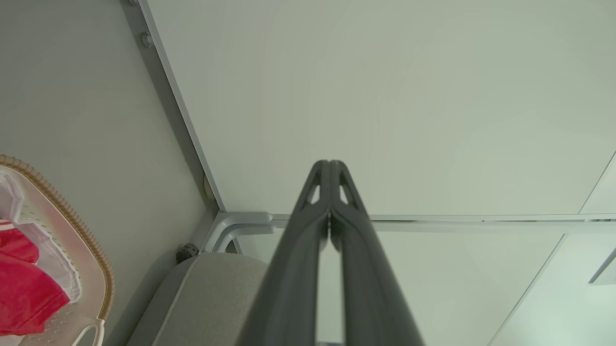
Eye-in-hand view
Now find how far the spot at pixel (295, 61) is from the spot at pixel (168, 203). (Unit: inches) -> Going straight from the spot at pixel (168, 203) to the spot at pixel (295, 61) covers 21.6 in.
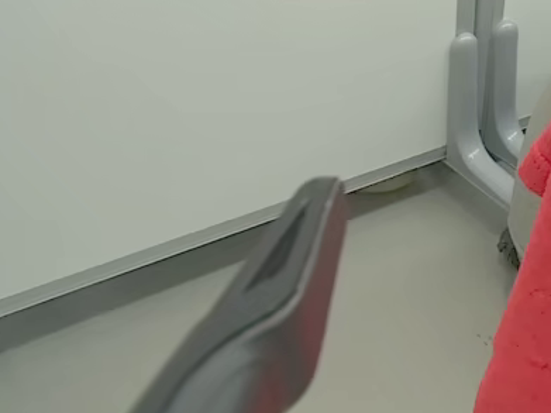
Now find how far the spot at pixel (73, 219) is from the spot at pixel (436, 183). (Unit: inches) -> Going straight from the spot at pixel (436, 183) to the spot at pixel (73, 219) covers 19.2 in.
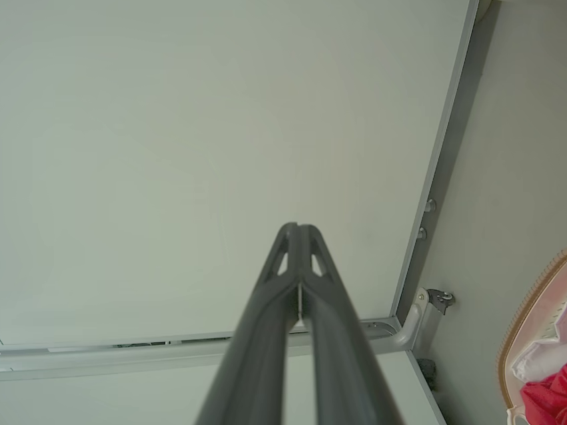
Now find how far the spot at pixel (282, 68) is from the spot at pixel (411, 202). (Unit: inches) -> Going straight from the spot at pixel (411, 202) to the spot at pixel (282, 68) covers 18.0 in.
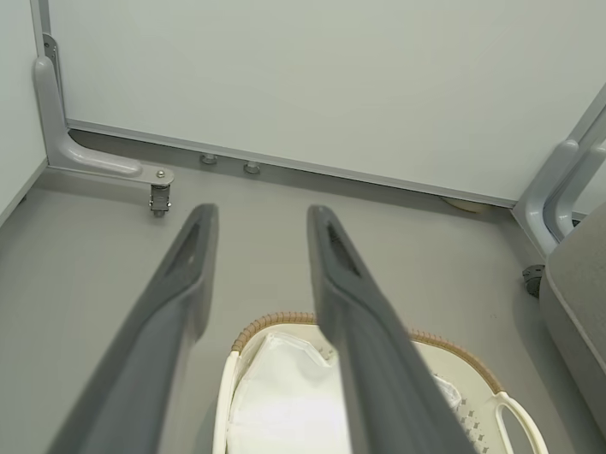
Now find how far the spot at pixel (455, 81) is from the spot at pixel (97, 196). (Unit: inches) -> Going straight from the spot at pixel (97, 196) to the spot at pixel (455, 81) covers 27.9 in.
